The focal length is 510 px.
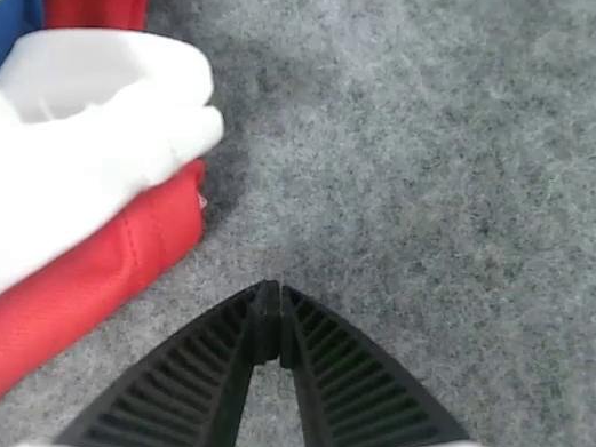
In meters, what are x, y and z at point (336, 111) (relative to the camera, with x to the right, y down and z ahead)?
(0.011, -0.031, 0.142)

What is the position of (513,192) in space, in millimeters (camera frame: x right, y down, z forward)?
(58, -8, 138)

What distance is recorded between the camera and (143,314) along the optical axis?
0.140 metres

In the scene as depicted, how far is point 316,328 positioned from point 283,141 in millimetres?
56

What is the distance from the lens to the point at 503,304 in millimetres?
136

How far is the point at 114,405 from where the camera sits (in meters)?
0.084

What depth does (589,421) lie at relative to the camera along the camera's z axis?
0.434 feet

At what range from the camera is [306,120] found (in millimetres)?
143

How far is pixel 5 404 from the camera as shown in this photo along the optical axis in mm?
140

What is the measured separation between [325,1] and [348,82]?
0.025m

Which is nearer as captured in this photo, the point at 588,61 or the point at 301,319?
the point at 301,319

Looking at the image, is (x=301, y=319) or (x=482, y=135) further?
(x=482, y=135)

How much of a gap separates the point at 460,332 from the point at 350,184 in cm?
4.9

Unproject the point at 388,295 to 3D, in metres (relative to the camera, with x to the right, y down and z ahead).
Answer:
(0.024, 0.019, 0.137)

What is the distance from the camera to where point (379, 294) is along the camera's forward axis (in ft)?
0.452

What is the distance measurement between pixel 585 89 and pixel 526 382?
0.081 meters

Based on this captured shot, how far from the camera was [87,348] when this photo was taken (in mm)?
140

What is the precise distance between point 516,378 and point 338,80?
9.3cm

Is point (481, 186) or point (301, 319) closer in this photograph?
point (301, 319)

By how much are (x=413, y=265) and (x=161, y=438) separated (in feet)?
0.266

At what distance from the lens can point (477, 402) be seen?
0.134 meters
